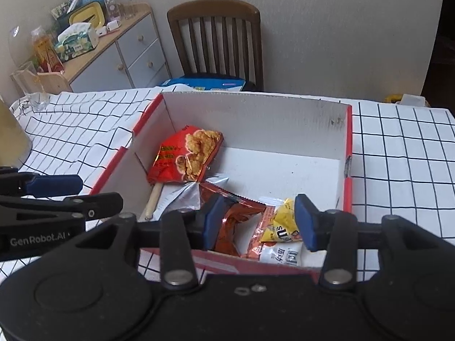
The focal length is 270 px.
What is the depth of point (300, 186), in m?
0.381
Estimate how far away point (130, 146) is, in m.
0.331
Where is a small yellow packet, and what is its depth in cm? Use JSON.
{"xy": [284, 221], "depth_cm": 27.6}
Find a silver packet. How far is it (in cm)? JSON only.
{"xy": [182, 194], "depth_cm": 33.9}
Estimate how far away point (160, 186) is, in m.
0.392
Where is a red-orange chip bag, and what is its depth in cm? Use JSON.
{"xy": [186, 158], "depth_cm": 36.0}
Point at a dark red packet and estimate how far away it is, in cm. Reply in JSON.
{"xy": [235, 220], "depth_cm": 29.8}
